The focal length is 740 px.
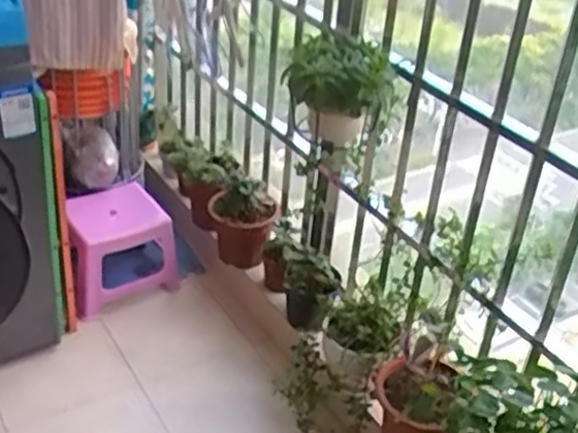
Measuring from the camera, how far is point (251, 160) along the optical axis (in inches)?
81.57

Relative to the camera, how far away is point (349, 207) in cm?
171.1

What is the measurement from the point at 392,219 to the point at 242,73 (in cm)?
59.2

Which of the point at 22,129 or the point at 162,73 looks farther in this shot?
the point at 162,73

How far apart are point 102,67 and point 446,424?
3.858 feet

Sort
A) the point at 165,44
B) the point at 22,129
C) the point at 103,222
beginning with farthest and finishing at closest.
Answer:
the point at 165,44, the point at 103,222, the point at 22,129

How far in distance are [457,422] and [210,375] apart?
691mm

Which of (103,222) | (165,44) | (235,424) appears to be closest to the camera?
(235,424)

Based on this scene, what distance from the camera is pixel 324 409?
1.62 meters

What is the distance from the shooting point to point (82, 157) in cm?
194.6

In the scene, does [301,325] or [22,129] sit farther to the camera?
[301,325]

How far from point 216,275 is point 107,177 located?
0.39 meters

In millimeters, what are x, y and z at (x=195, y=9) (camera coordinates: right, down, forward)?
(-256, -568, 2031)

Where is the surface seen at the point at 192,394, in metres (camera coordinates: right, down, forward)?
(-0.223, 0.411, 1.737)

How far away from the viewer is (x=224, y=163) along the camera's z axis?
2.08 metres

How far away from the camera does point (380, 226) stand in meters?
1.62

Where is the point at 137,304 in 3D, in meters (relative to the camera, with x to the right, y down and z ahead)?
(-0.402, 0.235, 1.998)

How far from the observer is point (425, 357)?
56.20 inches

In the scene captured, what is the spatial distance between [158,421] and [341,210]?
0.63 m

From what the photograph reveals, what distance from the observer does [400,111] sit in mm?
1422

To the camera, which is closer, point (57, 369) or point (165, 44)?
point (57, 369)

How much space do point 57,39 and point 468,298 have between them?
3.691ft

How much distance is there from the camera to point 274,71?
182.6 centimetres
